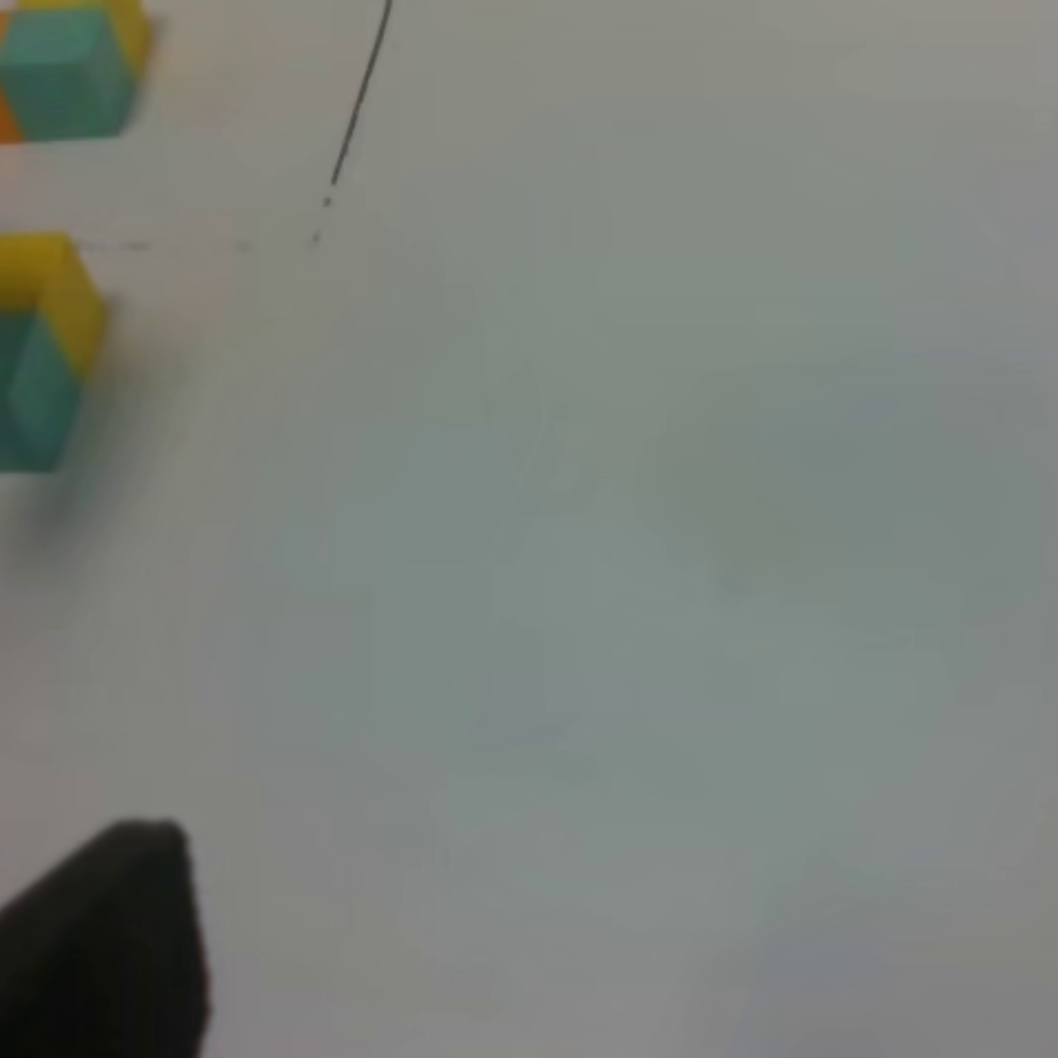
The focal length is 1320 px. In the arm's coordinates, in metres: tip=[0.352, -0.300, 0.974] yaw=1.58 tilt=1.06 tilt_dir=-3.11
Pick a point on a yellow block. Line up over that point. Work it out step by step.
Yellow block: pixel (3, 274)
Where the gripper would land: below the picture
Error right in the picture ~ -0.209 m
Error up in the picture ~ 0.292 m
Picture right, in the arm's axes = (cos(yaw), sin(yaw)) = (cos(1.58), sin(1.58)) = (-0.009, 1.000)
Picture up, in the arm's axes = (-sin(yaw), cos(yaw)) = (-1.000, -0.009)
Move = error right * picture right + error up * picture up = -0.209 * (-0.009, 1.000) + 0.292 * (-1.000, -0.009) = (-0.290, -0.212) m
New position = tip + move = (0.352, -0.300) + (-0.290, -0.212) = (0.062, -0.512) m
Distance to move = sqrt((-0.290)**2 + (-0.212)**2) = 0.359 m
Lined up to begin with (within 0.02 m)? 0.359 >= 0.02, so no
